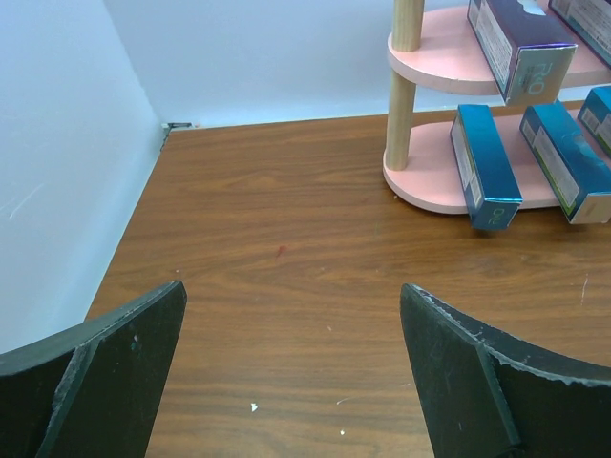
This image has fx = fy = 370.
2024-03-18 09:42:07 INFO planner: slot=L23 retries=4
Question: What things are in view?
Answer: Boxes, pink shelves, wooden post, brown wood-look surface, pale walls, gripper fingers

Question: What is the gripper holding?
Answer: Nothing, it's empty

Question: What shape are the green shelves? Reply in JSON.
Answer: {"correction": "the shelves are pink, not green", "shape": "flat with rounded ends"}

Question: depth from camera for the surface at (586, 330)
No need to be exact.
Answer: About 0.37 m.

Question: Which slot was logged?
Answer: The logged slot was L23.

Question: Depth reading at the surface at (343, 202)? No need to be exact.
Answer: About 0.52 m.

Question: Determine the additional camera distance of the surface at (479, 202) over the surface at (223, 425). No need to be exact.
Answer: About 0.06 m.

